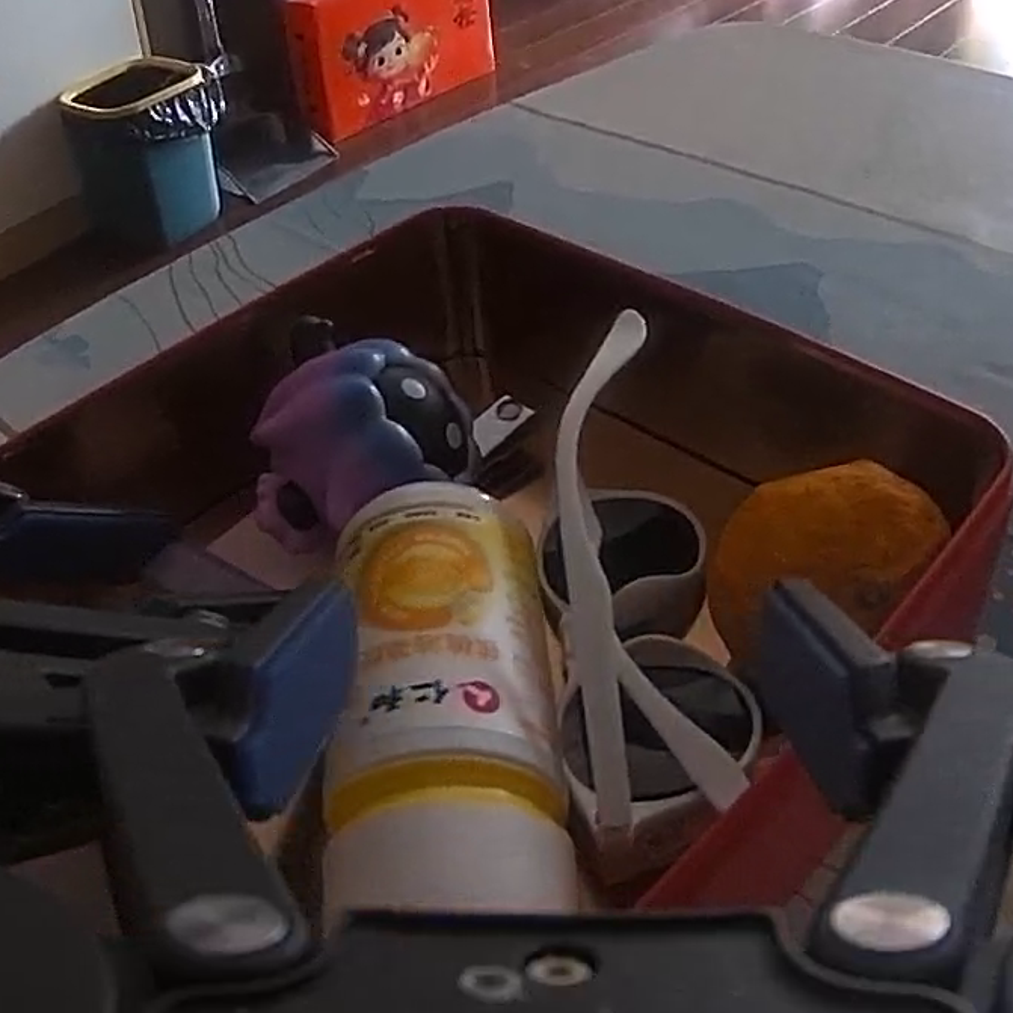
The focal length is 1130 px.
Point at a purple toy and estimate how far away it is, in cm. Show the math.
Position in the image: (355, 423)
Opposite edges: (321, 547), (407, 349)
Span in pixels = √((407 − 321)² + (547 − 349)²) = 216 px
Actual span ≈ 5.1 cm
Depth = focal length × actual span ÷ span in pixels = 1130 × 5.1 ÷ 216 = 26.7 cm
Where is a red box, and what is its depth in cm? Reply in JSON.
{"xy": [379, 41], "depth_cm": 223.8}
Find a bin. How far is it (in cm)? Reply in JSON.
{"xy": [136, 123], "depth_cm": 178.0}
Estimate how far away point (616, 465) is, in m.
0.315
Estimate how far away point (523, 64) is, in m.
2.580
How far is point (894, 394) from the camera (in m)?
0.247
